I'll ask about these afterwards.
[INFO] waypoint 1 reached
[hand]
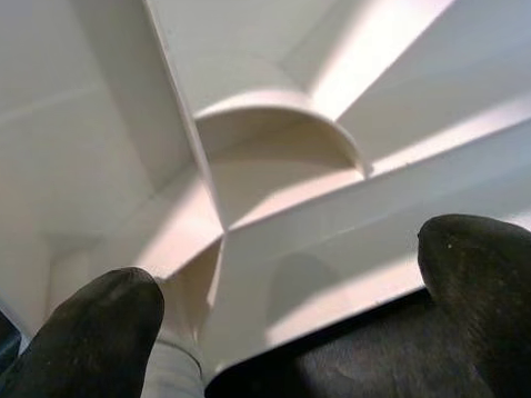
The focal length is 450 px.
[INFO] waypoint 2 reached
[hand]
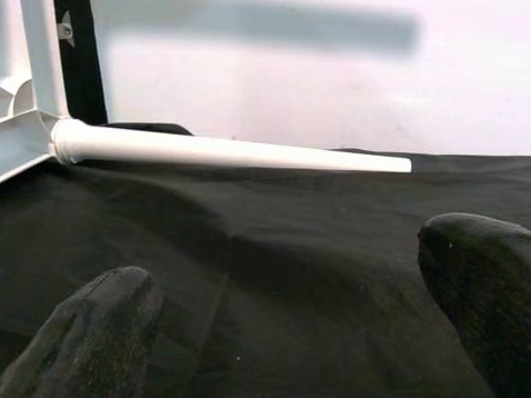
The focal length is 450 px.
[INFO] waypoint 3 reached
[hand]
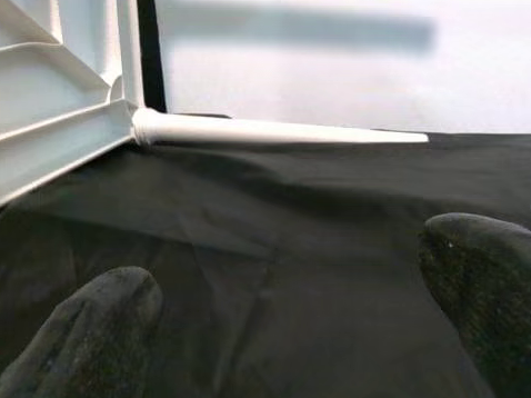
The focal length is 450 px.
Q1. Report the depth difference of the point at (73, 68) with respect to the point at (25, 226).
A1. 0.085 metres

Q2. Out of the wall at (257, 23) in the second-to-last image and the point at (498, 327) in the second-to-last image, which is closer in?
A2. the point at (498, 327) in the second-to-last image

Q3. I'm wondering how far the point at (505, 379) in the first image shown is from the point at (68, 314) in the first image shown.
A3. 0.071 metres

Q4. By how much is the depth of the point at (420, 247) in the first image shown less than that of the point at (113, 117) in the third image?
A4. 0.414 metres

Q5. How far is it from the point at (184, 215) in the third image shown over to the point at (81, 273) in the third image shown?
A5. 0.119 metres

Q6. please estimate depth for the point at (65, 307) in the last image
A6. 0.075 metres

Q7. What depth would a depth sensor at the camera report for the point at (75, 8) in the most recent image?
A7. 0.426 metres

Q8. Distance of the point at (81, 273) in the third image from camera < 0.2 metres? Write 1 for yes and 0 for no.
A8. 0

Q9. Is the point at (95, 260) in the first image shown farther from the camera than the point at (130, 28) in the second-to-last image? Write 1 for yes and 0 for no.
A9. 0

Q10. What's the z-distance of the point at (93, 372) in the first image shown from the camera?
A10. 0.068 metres

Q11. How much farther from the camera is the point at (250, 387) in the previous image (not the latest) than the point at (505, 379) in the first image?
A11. 0.142 metres

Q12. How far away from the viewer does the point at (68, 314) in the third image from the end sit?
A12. 0.070 metres

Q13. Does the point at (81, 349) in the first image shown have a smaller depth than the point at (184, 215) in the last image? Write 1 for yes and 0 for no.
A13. 1

